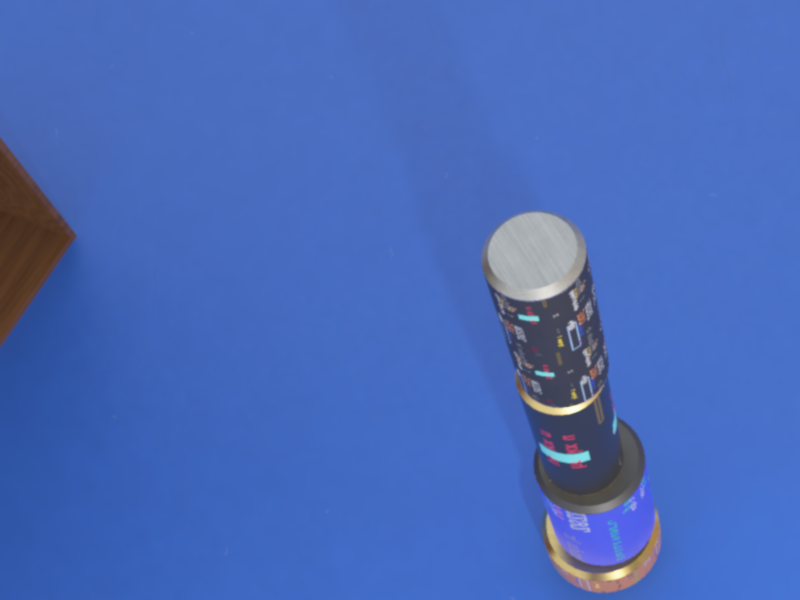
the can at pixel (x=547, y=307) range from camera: 70.4 cm
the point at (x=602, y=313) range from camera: 114.9 cm
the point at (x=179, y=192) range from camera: 130.6 cm
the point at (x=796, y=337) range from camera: 110.2 cm
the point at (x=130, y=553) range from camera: 113.5 cm
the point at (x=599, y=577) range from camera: 100.9 cm
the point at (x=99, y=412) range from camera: 120.7 cm
